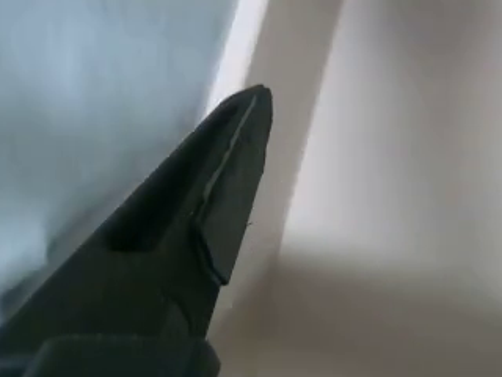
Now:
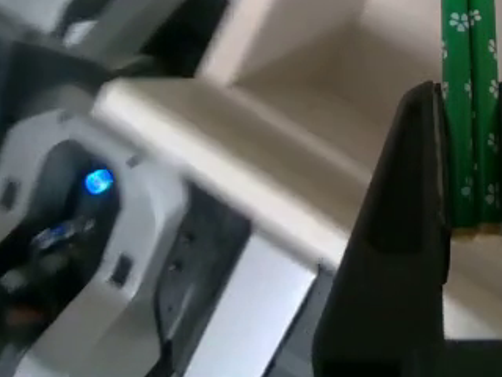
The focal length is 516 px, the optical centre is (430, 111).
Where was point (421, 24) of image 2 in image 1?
[345, 240]
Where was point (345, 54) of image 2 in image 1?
[281, 290]
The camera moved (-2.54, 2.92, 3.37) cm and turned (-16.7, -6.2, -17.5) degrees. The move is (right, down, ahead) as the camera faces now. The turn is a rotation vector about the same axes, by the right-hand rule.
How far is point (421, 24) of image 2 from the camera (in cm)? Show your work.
Same point in image 1: (345, 240)
Lens distortion: small
Without the rotation = (345, 240) rotated by (16.7, 6.2, 17.5) degrees = (391, 67)
Parallax in y = 67 - 24 = 43 px
Pixels from centre = 67 - 111 = -44 px
Depth = (focal length * move down - pixels from centre * move ahead) / parallax = (516 * 2.92 - (-44) * 3.37) / 43 = (1506.72 - (-148.28)) / 43 = 1655 / 43 = 38.5 cm
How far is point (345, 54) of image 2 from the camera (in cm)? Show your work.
Same point in image 1: (281, 290)
Lens distortion: small
Without the rotation = (281, 290) rotated by (16.7, 6.2, 17.5) degrees = (323, 92)
Parallax in y = 92 - 54 = 38 px
Pixels from centre = 92 - 111 = -19 px
Depth = (focal length * move down - pixels from centre * move ahead) / parallax = (516 * 2.92 - (-19) * 3.37) / 38 = (1506.72 - (-64.03)) / 38 = 1570.75 / 38 = 41.3 cm
